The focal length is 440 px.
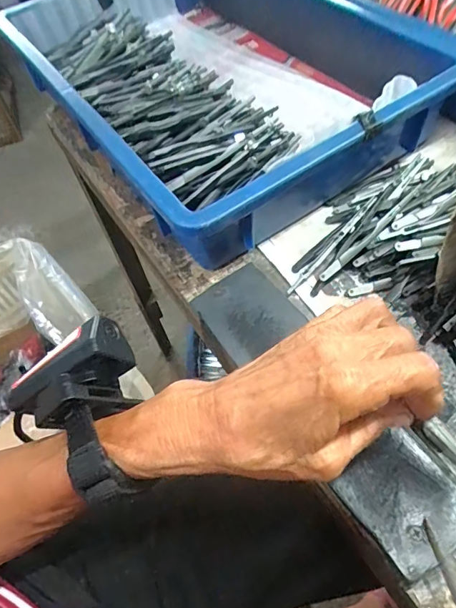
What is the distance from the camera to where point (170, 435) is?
8.22 inches

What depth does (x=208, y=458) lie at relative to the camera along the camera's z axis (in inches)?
7.98

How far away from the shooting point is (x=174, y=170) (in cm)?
33.5

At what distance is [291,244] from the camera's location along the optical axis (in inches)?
14.22

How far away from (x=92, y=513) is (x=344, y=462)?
0.22 m

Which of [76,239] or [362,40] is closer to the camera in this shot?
[362,40]

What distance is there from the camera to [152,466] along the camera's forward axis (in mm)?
208

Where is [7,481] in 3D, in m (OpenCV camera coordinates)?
(-0.115, 0.092, 0.229)

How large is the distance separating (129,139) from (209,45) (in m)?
0.25

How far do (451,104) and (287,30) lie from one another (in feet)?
0.74

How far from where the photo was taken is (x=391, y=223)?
32.8 centimetres

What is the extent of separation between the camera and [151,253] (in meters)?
0.37

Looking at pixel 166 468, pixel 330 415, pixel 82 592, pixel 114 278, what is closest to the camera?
pixel 330 415

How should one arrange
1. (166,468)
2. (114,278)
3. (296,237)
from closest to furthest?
1. (166,468)
2. (296,237)
3. (114,278)

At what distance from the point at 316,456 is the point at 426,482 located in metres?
0.10

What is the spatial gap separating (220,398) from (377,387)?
71 millimetres

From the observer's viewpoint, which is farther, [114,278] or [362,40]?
[114,278]

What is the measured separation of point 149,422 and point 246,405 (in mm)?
54

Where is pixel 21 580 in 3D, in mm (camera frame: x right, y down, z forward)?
(-138, 185, 295)

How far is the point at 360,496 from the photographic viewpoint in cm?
24.9

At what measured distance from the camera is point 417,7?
0.43 m

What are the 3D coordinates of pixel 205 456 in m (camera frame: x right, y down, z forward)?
(-0.010, 0.069, 0.202)

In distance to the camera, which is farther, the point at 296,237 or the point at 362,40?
the point at 362,40
